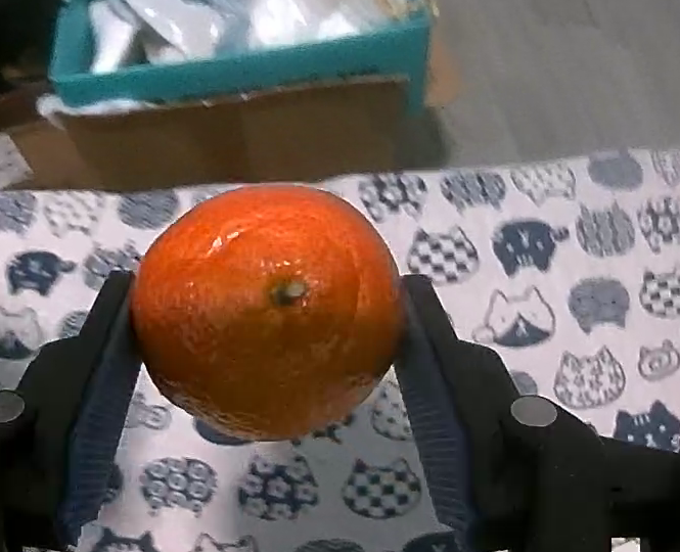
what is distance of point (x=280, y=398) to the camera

101 millimeters.

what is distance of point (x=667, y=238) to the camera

371 millimeters.

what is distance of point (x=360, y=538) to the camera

311 millimeters.

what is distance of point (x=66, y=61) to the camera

523 millimeters.

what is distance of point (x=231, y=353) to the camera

96 millimeters.

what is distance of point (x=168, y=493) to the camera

322 millimeters.

